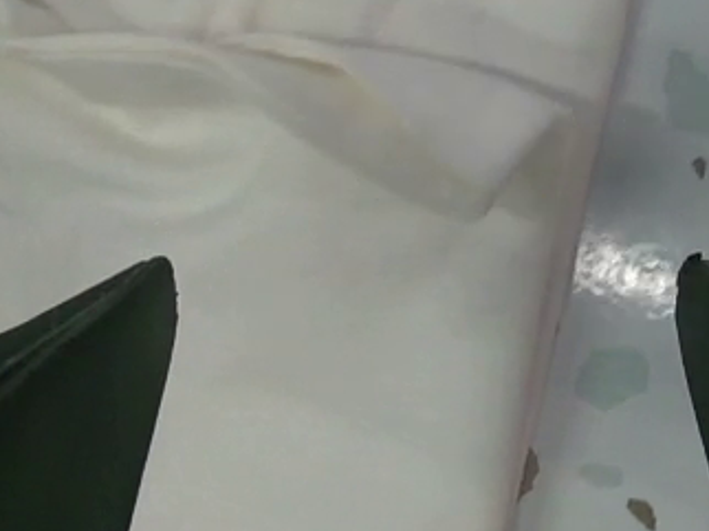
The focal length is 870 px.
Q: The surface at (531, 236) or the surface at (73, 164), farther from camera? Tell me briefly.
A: The more distant is the surface at (73, 164).
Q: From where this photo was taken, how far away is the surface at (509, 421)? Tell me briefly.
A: Roughly 24.3 cm from the viewpoint.
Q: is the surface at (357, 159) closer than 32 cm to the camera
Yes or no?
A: yes
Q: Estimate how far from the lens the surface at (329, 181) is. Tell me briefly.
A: Roughly 24.5 cm from the viewpoint.
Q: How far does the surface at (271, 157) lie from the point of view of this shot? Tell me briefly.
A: 25.0 cm or so.
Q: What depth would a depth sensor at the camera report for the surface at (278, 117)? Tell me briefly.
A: The surface at (278, 117) sits about 24.5 cm away.
